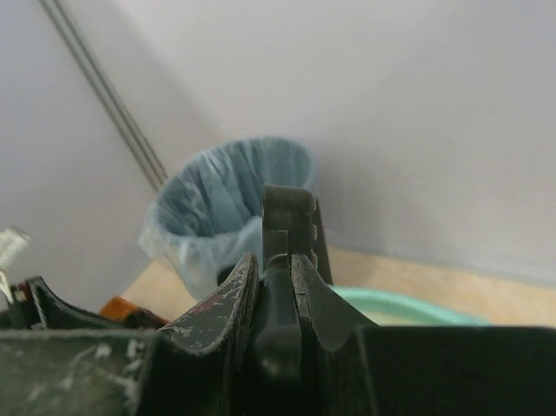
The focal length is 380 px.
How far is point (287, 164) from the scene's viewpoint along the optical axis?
0.585 m

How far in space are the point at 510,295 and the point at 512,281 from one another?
3.0 centimetres

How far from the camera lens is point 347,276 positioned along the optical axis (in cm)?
68.4

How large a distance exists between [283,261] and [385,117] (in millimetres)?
438

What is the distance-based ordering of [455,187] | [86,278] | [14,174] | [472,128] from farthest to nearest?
[86,278] > [14,174] > [455,187] > [472,128]

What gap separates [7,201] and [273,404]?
77.9 cm

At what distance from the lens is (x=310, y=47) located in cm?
53.5

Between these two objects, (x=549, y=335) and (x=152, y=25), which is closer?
(x=549, y=335)

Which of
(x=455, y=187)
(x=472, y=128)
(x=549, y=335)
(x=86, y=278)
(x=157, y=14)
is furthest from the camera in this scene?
(x=86, y=278)

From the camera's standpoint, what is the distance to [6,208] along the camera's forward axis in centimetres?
68.1

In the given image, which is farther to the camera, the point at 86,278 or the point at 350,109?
the point at 86,278

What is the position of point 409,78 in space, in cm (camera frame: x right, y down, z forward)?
(17.4, -17.1, 49.0)

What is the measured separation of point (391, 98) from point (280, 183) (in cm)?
21.2

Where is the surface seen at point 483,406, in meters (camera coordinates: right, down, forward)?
(0.017, 0.016, 0.030)

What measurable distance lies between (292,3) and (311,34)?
0.048 m

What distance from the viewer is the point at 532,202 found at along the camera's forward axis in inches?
20.20

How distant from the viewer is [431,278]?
63.2 centimetres

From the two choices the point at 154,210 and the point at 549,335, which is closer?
the point at 549,335

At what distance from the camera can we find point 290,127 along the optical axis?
65.4 centimetres

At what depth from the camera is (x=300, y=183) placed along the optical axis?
57.5cm

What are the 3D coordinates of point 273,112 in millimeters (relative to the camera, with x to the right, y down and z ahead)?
(-8, -165, 650)

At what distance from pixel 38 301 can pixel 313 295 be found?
1.216ft

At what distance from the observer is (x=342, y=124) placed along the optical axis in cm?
59.8
